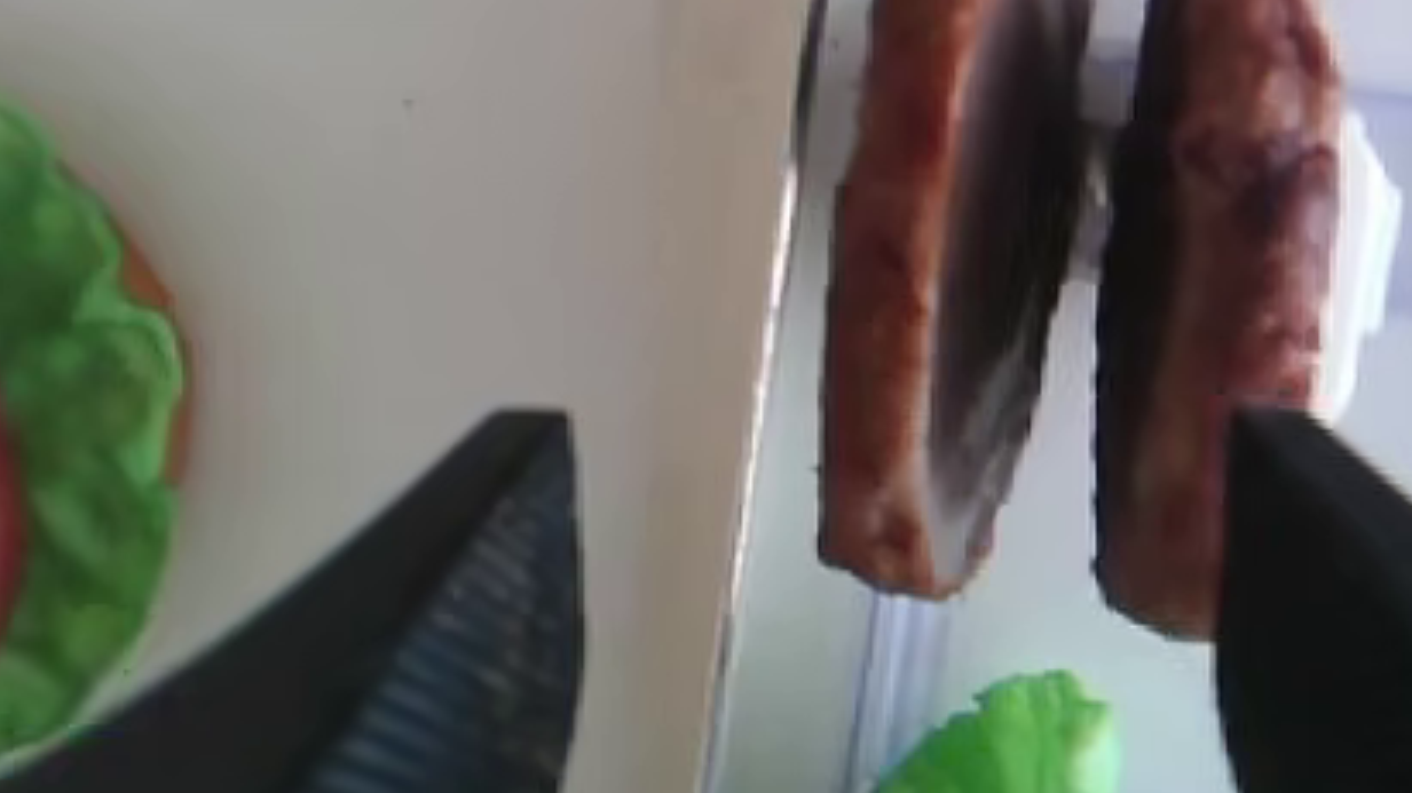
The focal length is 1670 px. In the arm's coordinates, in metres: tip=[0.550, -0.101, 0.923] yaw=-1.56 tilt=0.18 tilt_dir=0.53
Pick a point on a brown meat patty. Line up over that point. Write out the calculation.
Brown meat patty: at (967, 176)
Spot straight below the gripper: (936, 328)
Error right in the picture ≈ 0.002 m
Error up in the picture ≈ 0.013 m
Picture right, in the arm's axes = (cos(yaw), sin(yaw)) = (cos(-1.56), sin(-1.56)) = (0.011, -1.000)
Picture up, in the arm's axes = (-sin(yaw), cos(yaw)) = (1.000, 0.011)
Move = error right × picture right + error up × picture up = 0.002 × (0.011, -1.000) + 0.013 × (1.000, 0.011) = (0.013, -0.002) m
New position = tip + move = (0.550, -0.101) + (0.013, -0.002) = (0.563, -0.103) m
Distance to move = √(0.013² + (-0.002)²) = 0.013 m
Already lined up (within 0.02 m)? 0.013 < 0.02, so yes
